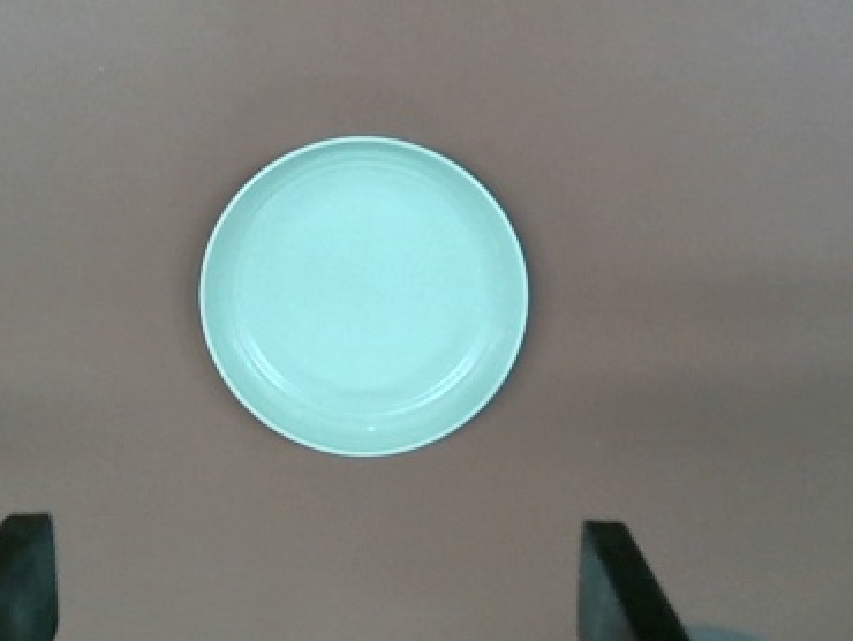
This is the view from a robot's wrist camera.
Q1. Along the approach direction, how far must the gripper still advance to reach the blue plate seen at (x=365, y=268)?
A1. About 394 mm

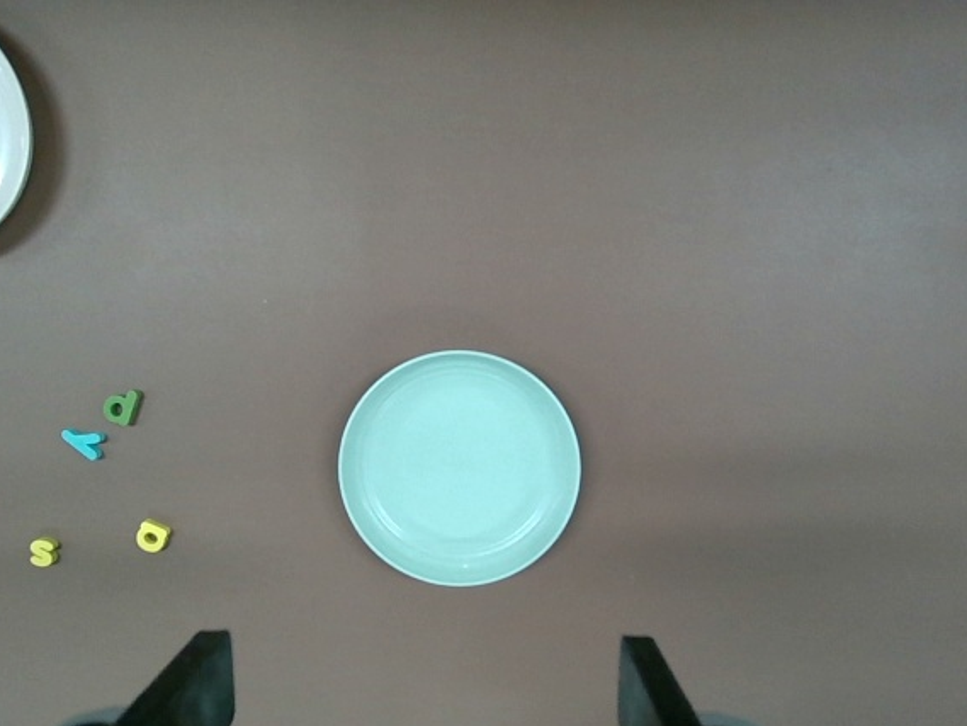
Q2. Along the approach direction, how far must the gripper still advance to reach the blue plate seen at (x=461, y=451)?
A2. About 394 mm

